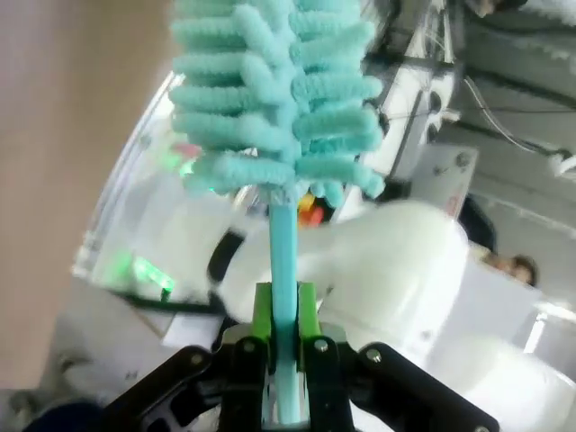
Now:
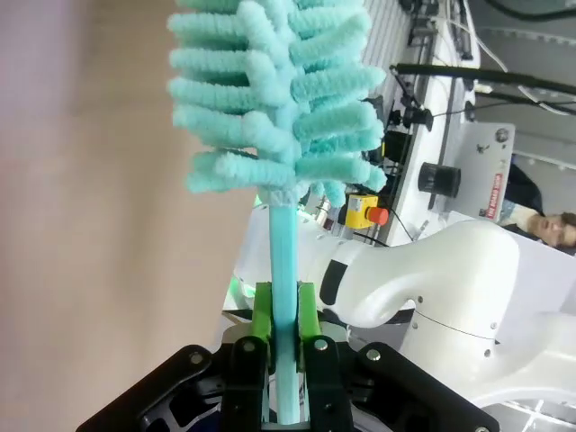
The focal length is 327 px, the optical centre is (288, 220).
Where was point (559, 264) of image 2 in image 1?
[511, 292]
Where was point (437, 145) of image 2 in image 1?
[391, 155]
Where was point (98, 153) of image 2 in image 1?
out of view
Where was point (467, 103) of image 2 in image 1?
[431, 125]
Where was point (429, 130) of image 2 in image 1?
[383, 135]
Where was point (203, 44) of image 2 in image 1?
moved
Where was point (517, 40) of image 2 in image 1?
[496, 85]
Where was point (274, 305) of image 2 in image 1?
on the gripper
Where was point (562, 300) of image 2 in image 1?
[513, 332]
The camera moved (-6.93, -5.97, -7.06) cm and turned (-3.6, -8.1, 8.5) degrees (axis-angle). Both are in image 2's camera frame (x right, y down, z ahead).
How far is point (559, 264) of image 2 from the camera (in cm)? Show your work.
In image 1: (511, 292)
Lens distortion: too large to triangulate
Depth by eye ~ 54.4 cm
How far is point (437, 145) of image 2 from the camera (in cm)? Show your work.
In image 1: (391, 155)
Lens distortion: too large to triangulate
Depth by eye ~ 87.9 cm
